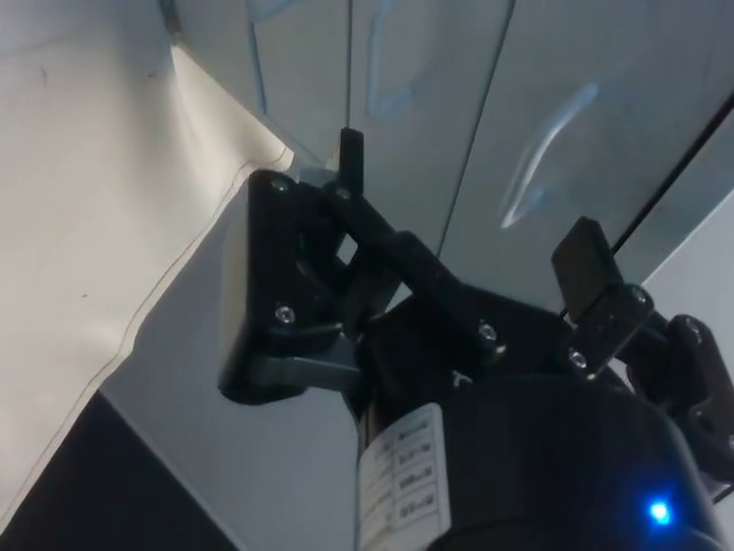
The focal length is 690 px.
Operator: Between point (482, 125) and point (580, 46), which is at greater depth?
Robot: point (482, 125)
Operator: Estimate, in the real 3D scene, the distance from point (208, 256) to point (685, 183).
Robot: 1277mm
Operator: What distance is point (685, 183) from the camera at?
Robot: 233mm
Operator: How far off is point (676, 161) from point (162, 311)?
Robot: 1361mm
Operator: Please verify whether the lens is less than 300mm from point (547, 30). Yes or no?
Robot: yes
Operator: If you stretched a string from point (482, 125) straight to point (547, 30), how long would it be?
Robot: 64mm
